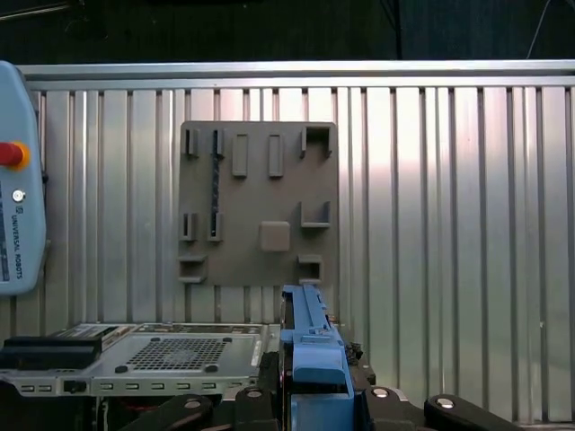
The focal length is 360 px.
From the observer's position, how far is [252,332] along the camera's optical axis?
0.425m

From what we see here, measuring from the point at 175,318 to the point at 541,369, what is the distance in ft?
1.625

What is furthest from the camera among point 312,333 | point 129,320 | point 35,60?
point 35,60

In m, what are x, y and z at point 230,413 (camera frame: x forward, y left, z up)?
(0.103, 0.017, -0.056)

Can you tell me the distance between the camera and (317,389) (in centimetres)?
11.9

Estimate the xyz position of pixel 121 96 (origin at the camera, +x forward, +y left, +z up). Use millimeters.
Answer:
(477, 224, 167)

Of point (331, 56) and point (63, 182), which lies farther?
point (331, 56)

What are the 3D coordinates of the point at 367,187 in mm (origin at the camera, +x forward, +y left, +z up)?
(477, -106, 43)

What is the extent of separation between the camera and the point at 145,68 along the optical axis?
1.562 feet

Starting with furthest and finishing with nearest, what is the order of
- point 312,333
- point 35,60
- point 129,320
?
point 35,60 > point 129,320 > point 312,333

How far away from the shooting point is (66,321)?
18.56 inches

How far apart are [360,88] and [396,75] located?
0.052 m

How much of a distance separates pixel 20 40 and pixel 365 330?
1579 mm

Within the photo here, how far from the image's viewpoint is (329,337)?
0.139 meters

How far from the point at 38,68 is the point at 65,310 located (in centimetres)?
32.9

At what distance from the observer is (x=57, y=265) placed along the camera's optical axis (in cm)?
47.3

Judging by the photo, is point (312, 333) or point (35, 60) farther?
point (35, 60)

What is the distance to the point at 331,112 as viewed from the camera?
1.565 feet

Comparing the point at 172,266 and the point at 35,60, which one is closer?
the point at 172,266

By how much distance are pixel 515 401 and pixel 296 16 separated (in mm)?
1320

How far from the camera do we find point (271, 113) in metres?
0.476

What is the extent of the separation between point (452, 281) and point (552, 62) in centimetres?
32.7

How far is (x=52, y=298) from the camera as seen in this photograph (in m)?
0.473
